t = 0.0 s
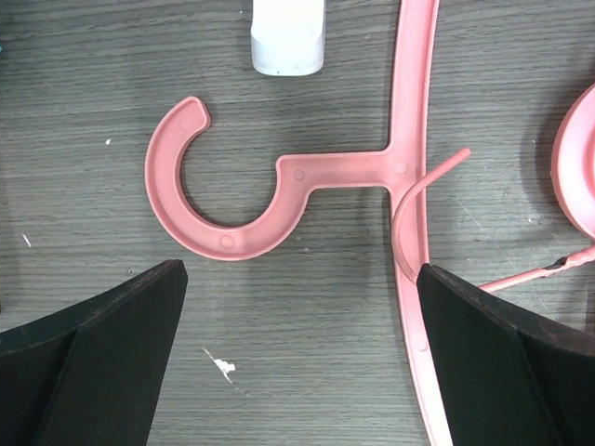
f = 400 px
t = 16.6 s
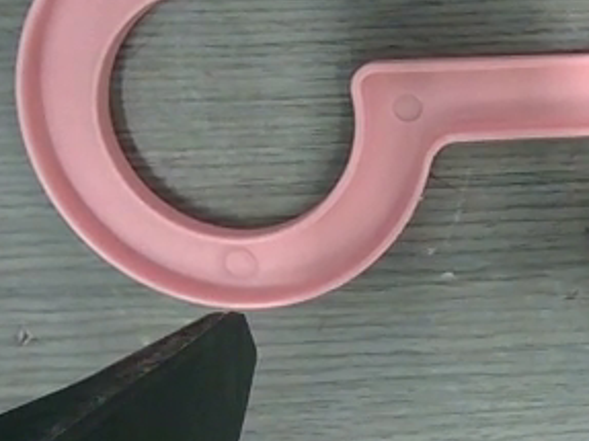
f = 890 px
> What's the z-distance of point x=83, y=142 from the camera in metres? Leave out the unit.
0.191
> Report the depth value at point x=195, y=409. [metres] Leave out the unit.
0.133
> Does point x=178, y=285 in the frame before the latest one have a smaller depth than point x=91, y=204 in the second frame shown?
yes
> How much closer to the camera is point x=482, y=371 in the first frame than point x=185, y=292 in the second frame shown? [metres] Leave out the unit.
0.098
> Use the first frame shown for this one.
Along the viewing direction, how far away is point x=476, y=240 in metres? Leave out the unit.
0.186
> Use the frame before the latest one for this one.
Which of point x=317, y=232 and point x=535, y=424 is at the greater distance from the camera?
point x=317, y=232
